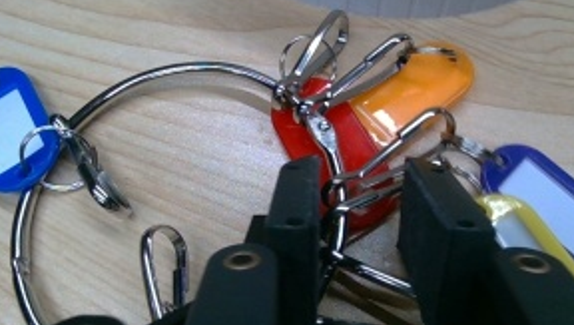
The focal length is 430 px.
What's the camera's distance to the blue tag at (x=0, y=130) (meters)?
0.125
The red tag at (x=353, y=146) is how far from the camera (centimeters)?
11.4
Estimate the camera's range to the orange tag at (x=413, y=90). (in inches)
4.7
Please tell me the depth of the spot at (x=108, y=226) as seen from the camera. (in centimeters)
11.7
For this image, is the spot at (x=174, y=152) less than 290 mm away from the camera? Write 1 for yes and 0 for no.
1
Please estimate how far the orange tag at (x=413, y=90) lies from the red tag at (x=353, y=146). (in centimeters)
2.5
